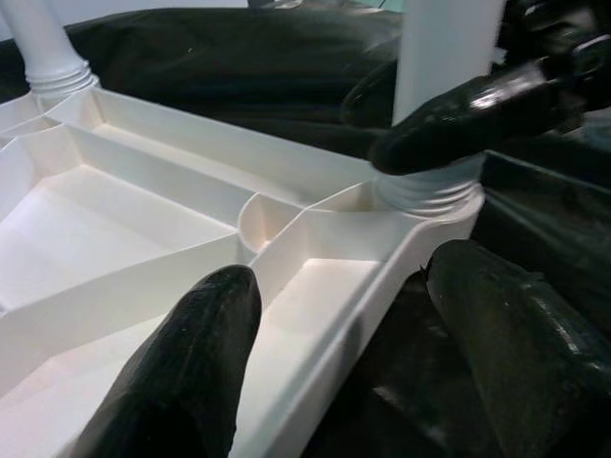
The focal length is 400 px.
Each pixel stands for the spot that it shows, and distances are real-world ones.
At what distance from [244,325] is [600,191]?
0.260 m

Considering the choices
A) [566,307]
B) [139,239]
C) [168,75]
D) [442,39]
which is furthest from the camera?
[168,75]

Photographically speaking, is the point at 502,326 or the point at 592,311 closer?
the point at 502,326

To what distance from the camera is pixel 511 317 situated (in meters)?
0.069

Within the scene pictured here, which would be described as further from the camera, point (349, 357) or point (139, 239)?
point (139, 239)

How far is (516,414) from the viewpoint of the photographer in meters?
0.067

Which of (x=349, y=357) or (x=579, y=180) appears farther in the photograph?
(x=579, y=180)

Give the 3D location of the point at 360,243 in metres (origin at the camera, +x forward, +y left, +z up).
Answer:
(0.190, -0.026, -0.007)

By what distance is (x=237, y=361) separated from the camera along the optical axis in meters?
0.079

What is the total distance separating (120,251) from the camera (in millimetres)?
213

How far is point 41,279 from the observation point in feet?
0.653

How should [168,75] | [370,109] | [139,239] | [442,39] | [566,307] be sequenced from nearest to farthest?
[566,307]
[442,39]
[370,109]
[139,239]
[168,75]

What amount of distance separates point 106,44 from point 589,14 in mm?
430

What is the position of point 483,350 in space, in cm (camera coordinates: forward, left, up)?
(7.7, -3.5, -2.4)

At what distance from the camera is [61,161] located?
269mm

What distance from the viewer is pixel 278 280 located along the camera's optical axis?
0.181 meters

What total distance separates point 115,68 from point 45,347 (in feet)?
1.023

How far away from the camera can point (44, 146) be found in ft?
0.868

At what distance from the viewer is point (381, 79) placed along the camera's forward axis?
164 mm

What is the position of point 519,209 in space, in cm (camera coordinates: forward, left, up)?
(23.8, -13.0, 1.2)

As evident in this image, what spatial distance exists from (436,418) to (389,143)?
10.7 centimetres

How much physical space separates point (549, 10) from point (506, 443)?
143mm
